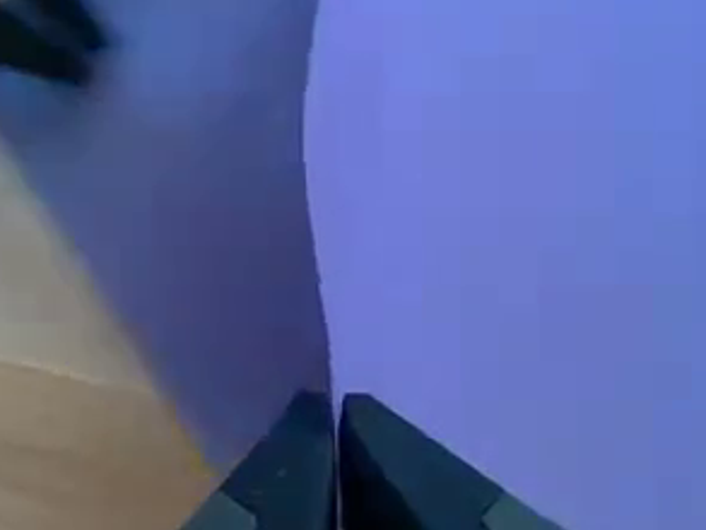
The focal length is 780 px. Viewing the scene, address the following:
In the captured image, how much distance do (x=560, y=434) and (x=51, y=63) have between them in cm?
12.5

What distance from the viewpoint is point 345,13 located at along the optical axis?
0.510 feet

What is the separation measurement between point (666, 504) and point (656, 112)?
0.08 meters

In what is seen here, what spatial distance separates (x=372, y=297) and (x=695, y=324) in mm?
70

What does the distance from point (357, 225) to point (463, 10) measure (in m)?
0.05

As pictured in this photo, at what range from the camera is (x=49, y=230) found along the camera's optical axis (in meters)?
0.15

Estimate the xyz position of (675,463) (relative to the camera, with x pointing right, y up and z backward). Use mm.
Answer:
(69, -43, -174)

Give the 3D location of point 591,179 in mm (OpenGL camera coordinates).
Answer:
(48, 17, -166)

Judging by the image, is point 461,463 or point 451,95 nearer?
point 461,463

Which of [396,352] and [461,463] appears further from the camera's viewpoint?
[396,352]

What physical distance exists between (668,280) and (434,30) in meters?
0.07

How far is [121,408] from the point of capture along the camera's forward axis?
0.527 ft

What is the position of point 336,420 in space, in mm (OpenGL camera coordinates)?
(-2, -19, -95)

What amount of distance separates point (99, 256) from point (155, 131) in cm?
2.8

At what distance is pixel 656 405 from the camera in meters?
0.17

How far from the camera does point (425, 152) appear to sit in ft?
0.52

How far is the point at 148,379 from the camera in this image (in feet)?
0.53

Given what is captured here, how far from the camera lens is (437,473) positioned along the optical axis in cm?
7.9

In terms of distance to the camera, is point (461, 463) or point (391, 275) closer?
point (461, 463)

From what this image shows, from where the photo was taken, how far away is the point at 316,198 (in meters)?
0.16

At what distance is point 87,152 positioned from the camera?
0.497ft
